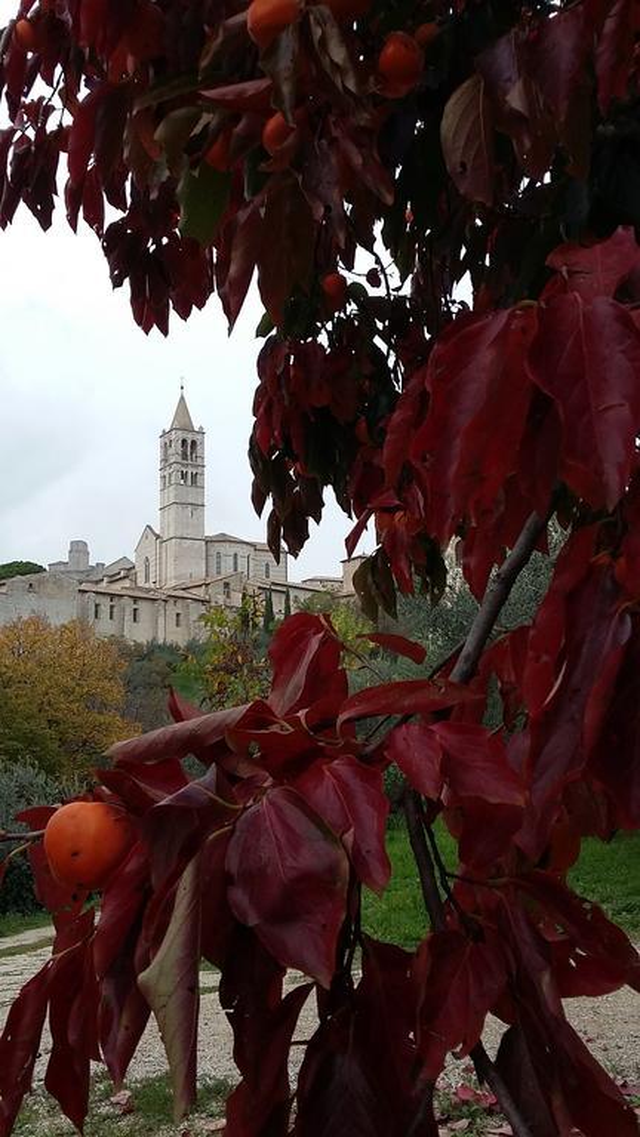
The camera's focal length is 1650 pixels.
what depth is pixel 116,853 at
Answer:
Pixel 116,853 sits about 1.257 m away.
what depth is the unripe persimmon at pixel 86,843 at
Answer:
The unripe persimmon at pixel 86,843 sits about 1.254 m away.
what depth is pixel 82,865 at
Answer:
Pixel 82,865 sits about 1.254 m away.
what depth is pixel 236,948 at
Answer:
Pixel 236,948 sits about 1.251 m away.
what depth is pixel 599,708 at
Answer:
Pixel 599,708 sits about 1.207 m away.
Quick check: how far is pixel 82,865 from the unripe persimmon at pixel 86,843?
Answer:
Close to 0.017 m.
